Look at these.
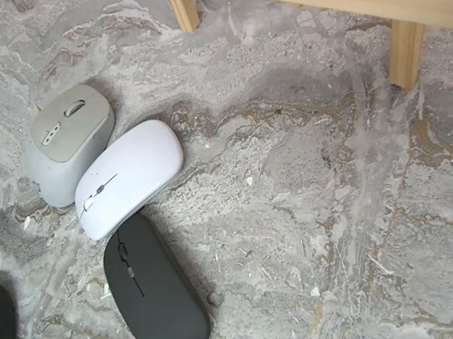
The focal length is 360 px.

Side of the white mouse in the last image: left.
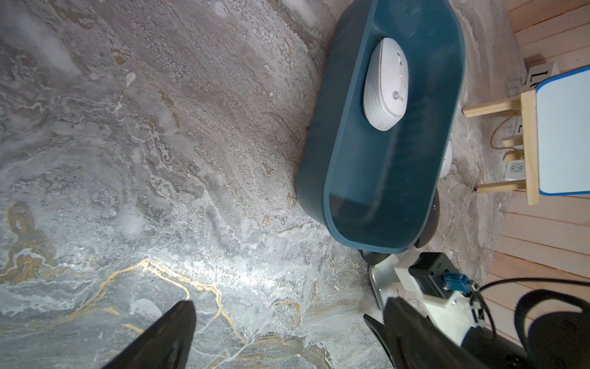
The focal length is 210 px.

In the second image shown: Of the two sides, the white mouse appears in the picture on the right.
